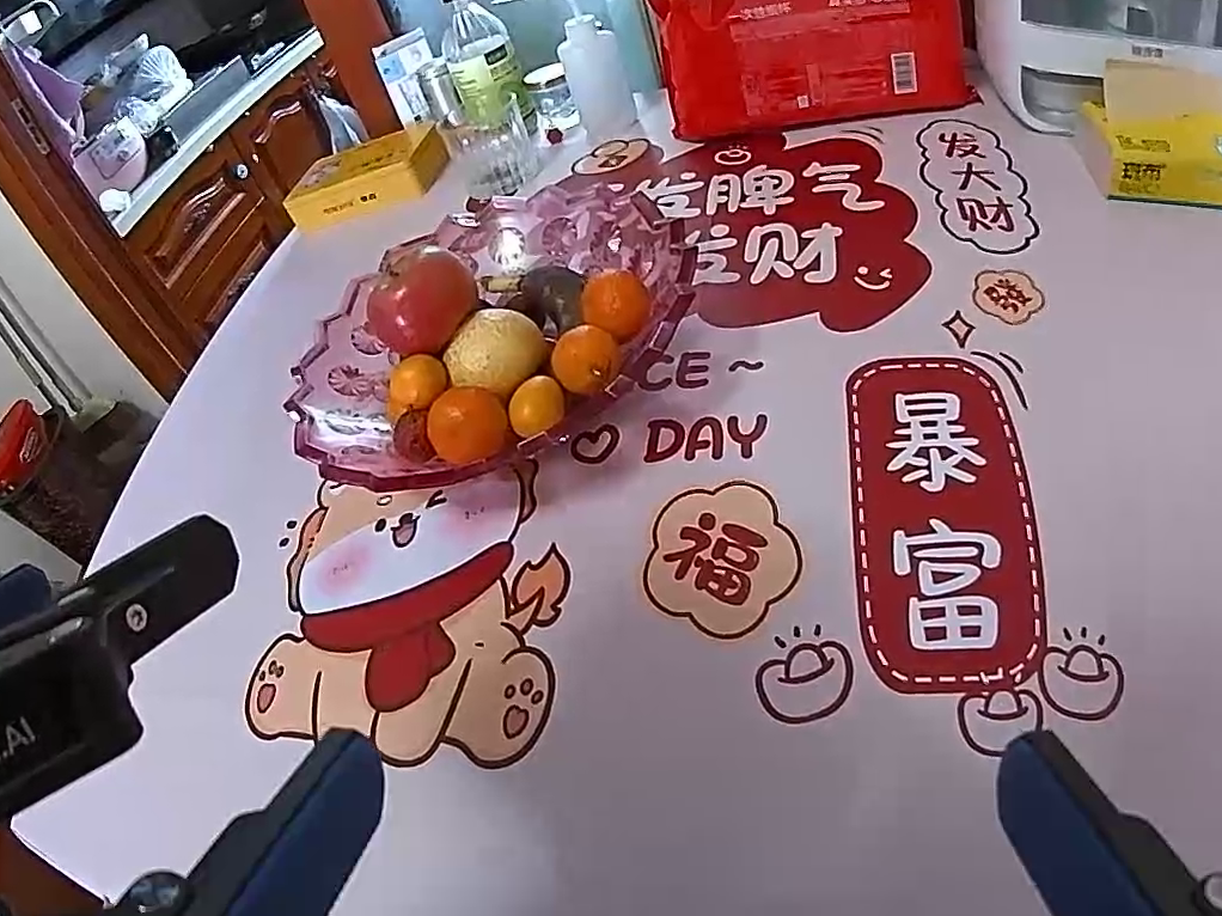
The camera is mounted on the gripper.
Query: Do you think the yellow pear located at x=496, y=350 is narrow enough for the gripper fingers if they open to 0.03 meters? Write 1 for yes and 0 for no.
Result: 0
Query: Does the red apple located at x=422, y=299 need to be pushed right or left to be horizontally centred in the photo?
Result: right
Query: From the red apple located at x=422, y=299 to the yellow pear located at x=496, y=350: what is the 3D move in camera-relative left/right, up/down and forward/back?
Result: 0.042 meters to the right, 0.029 meters down and 0.015 meters forward
